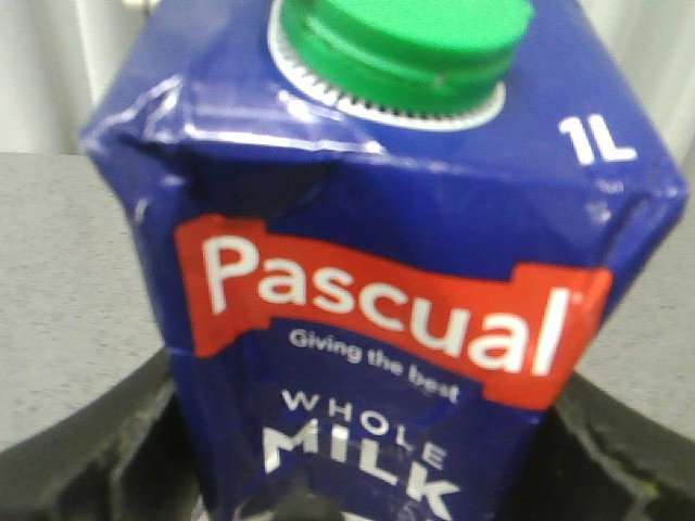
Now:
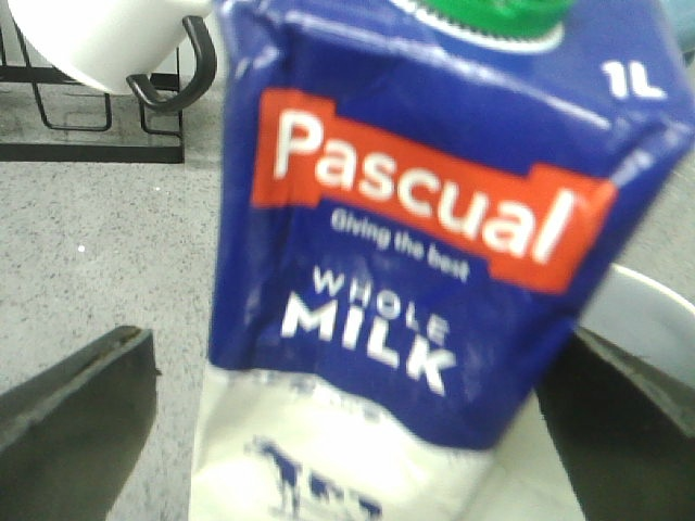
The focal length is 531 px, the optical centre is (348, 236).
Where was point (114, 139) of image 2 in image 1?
hidden
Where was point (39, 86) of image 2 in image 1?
hidden
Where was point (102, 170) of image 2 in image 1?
hidden
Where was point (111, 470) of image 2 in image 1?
out of view
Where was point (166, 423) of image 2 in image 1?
out of view
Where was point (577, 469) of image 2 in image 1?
out of view
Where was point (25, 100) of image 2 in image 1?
hidden
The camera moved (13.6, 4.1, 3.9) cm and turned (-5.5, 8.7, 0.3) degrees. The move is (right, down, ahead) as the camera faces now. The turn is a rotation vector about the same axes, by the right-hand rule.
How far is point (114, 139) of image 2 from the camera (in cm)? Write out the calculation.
Match in image 1: hidden, so can't triangulate
Depth ≈ 38.7 cm
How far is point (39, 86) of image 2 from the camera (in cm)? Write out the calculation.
Match in image 1: hidden, so can't triangulate
Depth ≈ 43.3 cm
